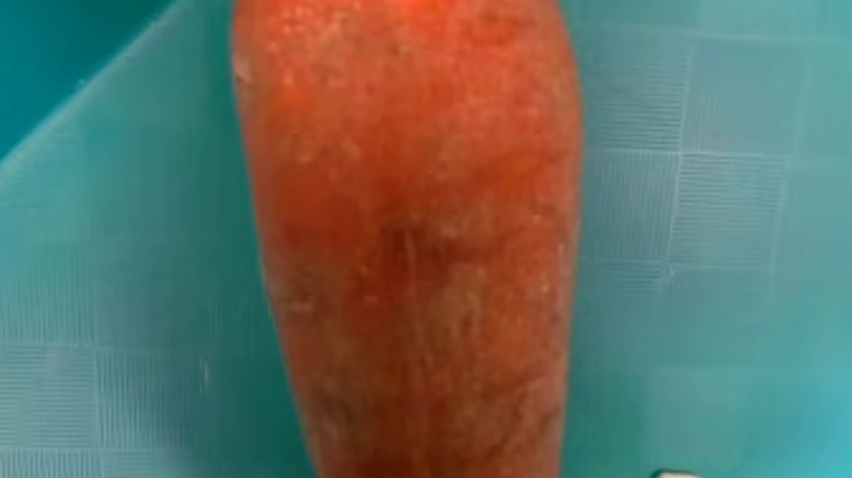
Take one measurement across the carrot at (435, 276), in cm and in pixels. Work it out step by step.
Physical size ≈ 2.8 cm
Edges: (270, 299), (573, 257)
Size in the image = √((573 − 270)² + (299 − 257)²) = 306 px
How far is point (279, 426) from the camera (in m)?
0.096
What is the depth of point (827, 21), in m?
0.087
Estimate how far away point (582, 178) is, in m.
0.090
